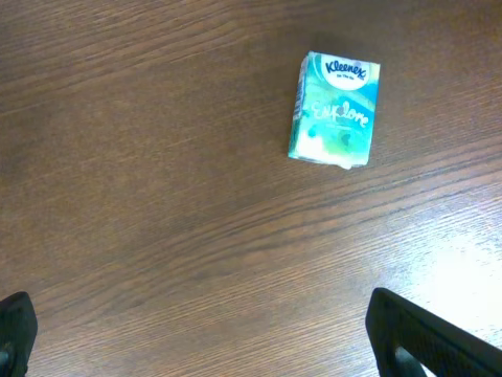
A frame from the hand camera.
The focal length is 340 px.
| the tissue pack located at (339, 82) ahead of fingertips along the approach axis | 17.9 centimeters |
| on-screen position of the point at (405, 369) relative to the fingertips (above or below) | below |
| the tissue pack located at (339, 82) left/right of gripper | right |
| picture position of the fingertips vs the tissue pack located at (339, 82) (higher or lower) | lower |
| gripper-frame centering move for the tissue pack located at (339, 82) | right 9.7 centimeters / up 3.5 centimeters |
